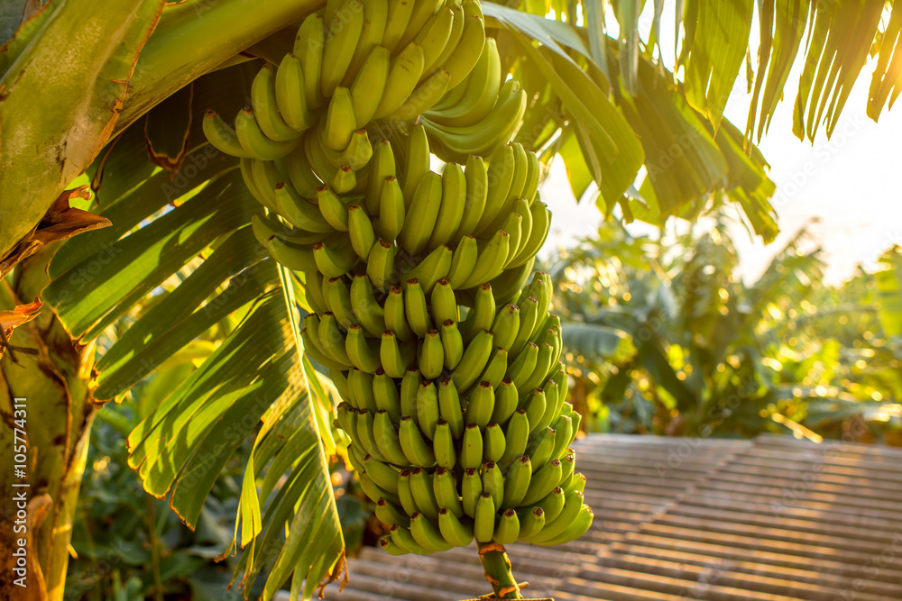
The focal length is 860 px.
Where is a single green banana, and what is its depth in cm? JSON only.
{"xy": [311, 56], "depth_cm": 128.8}
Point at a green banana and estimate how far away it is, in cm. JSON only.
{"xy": [421, 213], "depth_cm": 134.5}
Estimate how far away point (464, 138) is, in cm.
149.0
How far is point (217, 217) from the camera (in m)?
1.706
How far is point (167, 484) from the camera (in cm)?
170.9
